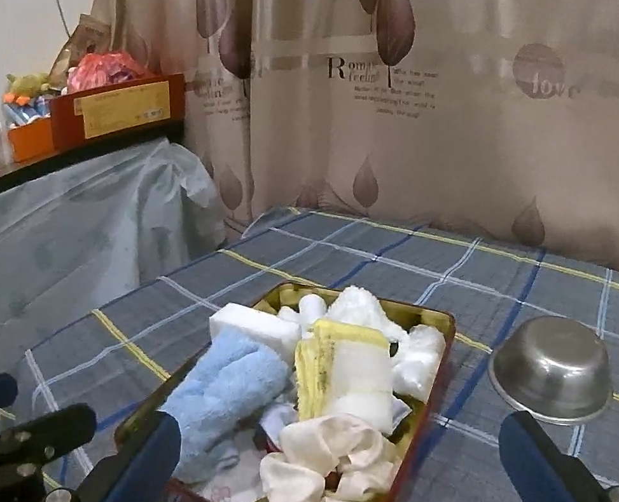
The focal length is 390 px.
Which is farther from the spot the photo was taken from, the point at (56, 301) or the point at (194, 298)?
A: the point at (56, 301)
B: the point at (194, 298)

A: the point at (56, 301)

Compute the depth of the point at (329, 197) in camera coordinates.
A: 74.6 cm
B: 123.7 cm
C: 205.2 cm

A: 74.6 cm

Could you check which is nearer to the camera, the point at (322, 32) or the point at (91, 248)?
A: the point at (322, 32)
B: the point at (91, 248)

A: the point at (322, 32)

which of the point at (264, 428) and the point at (311, 242) does the camera see from farther away
A: the point at (311, 242)
B: the point at (264, 428)

A: the point at (311, 242)

